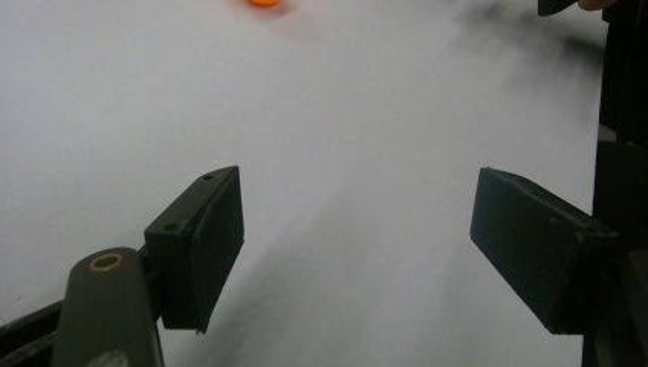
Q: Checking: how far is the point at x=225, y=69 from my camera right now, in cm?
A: About 19.3cm.
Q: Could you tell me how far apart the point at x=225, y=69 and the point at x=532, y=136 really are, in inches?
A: About 7.9in.
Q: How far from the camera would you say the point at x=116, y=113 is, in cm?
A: About 15.9cm.
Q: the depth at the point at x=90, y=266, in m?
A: About 0.063m.
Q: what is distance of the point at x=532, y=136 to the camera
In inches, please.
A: About 8.6in.
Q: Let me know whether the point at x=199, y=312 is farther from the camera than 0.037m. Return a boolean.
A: True
